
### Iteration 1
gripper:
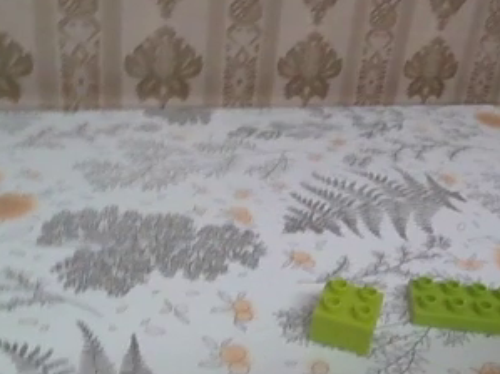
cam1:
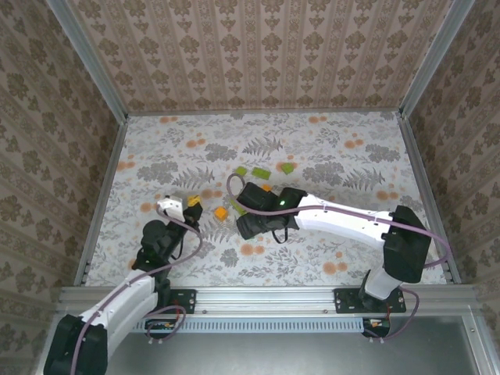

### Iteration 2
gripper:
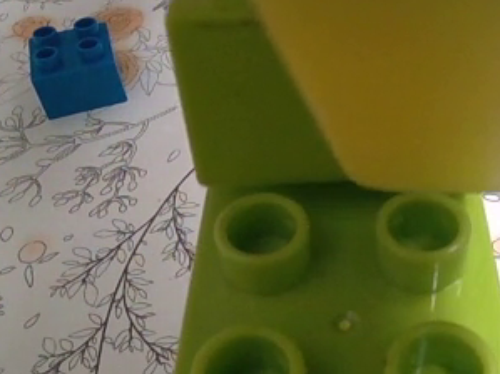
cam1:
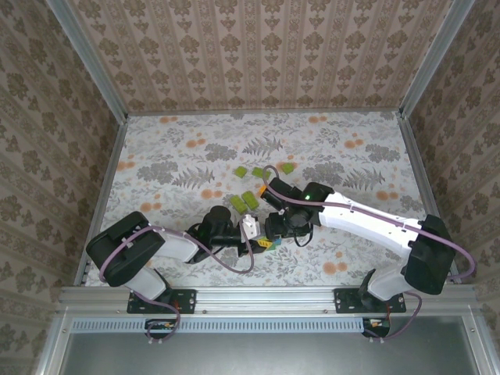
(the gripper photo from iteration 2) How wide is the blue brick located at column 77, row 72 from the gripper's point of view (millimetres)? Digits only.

32

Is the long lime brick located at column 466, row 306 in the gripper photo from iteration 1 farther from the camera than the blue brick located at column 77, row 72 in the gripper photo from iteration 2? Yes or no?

Yes.

